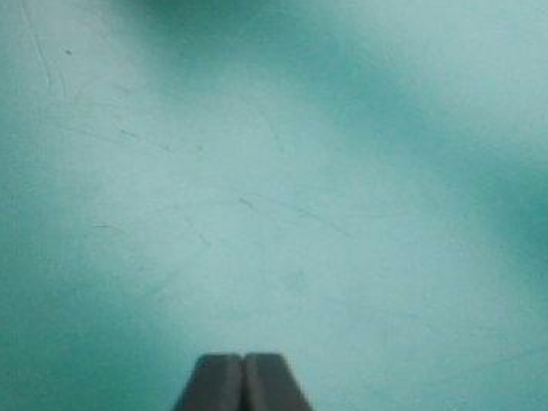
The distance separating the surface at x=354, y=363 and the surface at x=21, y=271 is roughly 14.7 centimetres.
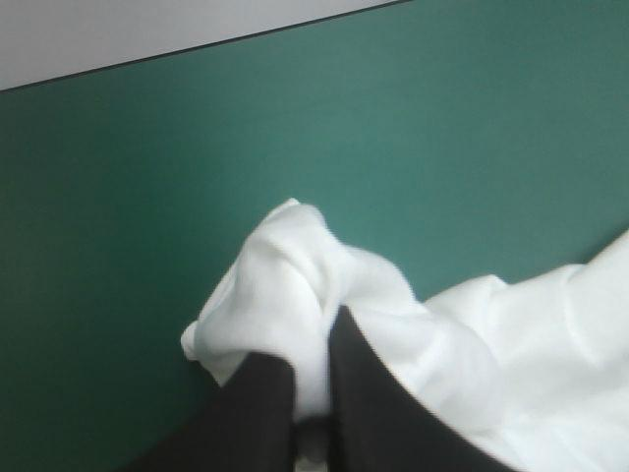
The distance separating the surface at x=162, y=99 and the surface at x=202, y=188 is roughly 5.6 centimetres.
